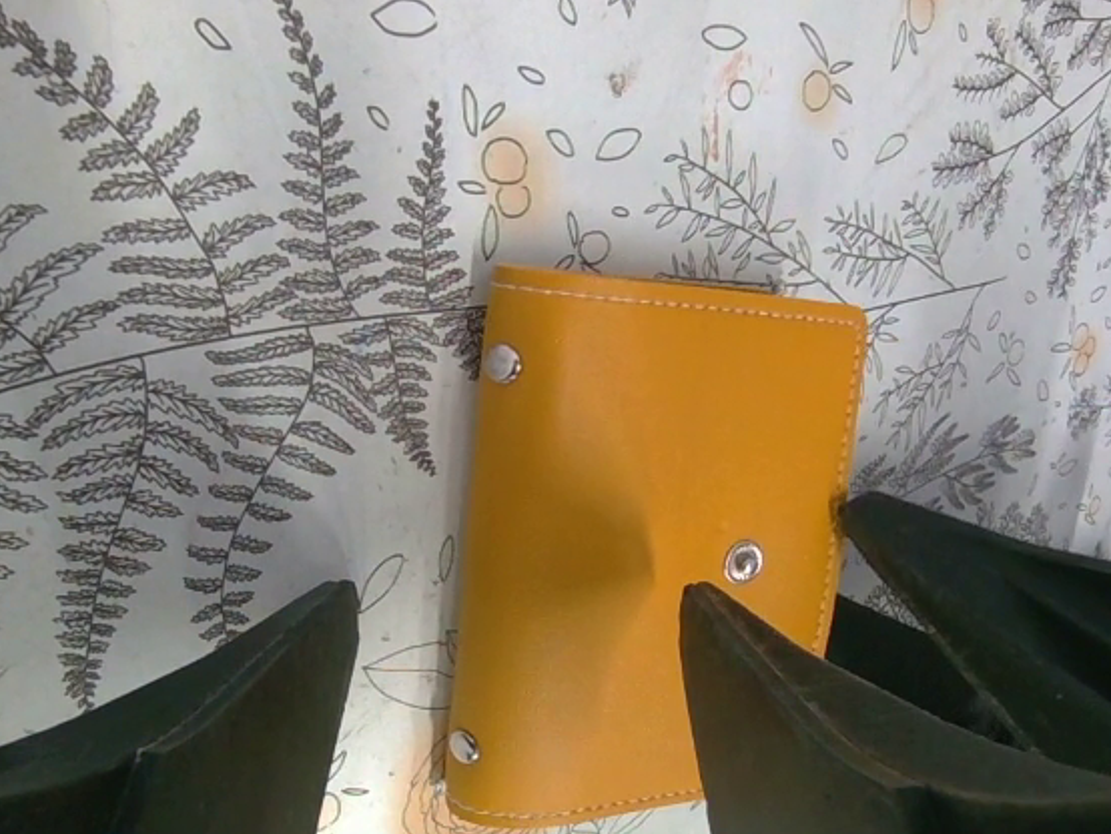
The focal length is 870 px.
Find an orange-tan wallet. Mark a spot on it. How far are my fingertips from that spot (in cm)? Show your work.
Where the fingertips would meet: at (515, 597), depth ≈ 14.9 cm
Orange-tan wallet: at (668, 397), depth ≈ 15.5 cm
Ahead = object depth − fingertip depth = 15.5 − 14.9 = 0.6 cm
Right of the fingertips ≈ 2.7 cm
Down from the fingertips ≈ -3.5 cm
Total distance = √(ahead² + right² + down²) = √(0.6² + 2.7² + (-3.5)²) = 4.5 cm
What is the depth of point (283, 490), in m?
0.140
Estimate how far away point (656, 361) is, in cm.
15.2
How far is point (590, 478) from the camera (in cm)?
15.3
